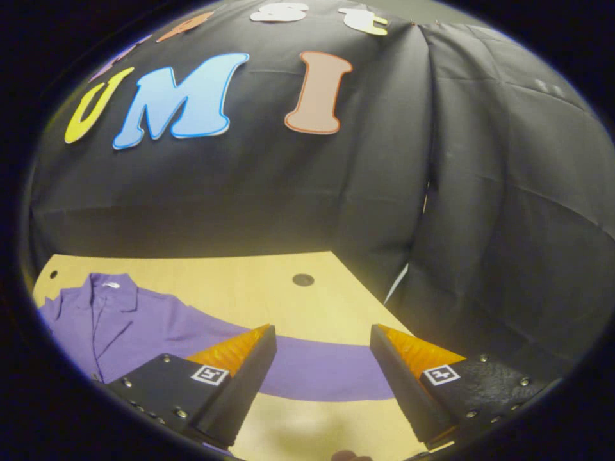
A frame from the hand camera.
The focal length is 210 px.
Input: Tell me the distance between the camera and the point at column 341, row 198.
[A] 171 centimeters
[B] 106 centimeters
[C] 276 centimeters
[D] 65 centimeters
Output: D
Input: Tell me the distance between the camera and the light wooden table @ column 250, row 282.
[A] 40 centimeters
[B] 87 centimeters
[C] 186 centimeters
Output: A
Input: Tell me the distance between the camera and the point at column 398, row 94.
[A] 318 centimeters
[B] 90 centimeters
[C] 169 centimeters
[D] 48 centimeters
Output: D
Input: Tell me the distance between the camera and the point at column 192, row 217.
[A] 54 centimeters
[B] 26 centimeters
Output: A
Input: Tell me the distance between the camera and the point at column 298, row 264.
[A] 48 centimeters
[B] 10 centimeters
[C] 22 centimeters
[D] 5 centimeters
Output: A
Input: Tell me the distance between the camera and the point at column 398, row 290.
[A] 96 centimeters
[B] 63 centimeters
Output: B
